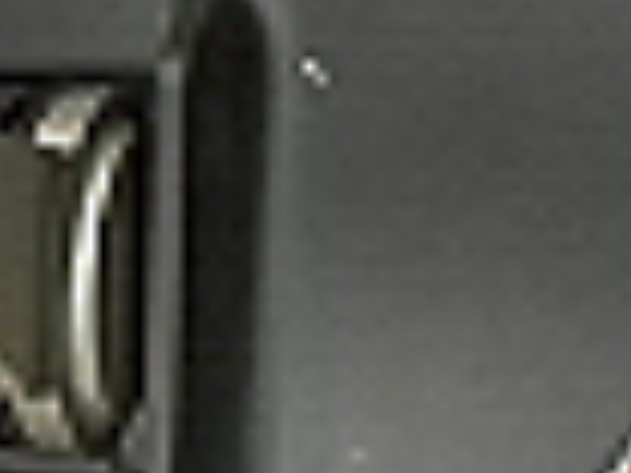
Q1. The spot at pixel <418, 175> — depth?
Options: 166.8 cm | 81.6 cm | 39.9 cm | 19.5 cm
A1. 39.9 cm

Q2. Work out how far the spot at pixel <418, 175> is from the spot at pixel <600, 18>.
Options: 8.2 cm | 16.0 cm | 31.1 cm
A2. 8.2 cm

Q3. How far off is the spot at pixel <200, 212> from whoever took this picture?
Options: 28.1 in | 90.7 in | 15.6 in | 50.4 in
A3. 15.6 in

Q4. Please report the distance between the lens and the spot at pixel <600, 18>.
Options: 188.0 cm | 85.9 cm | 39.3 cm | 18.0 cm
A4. 39.3 cm

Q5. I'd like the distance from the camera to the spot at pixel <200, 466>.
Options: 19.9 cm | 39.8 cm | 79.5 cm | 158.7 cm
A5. 39.8 cm

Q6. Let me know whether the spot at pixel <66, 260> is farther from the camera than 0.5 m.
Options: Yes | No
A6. No

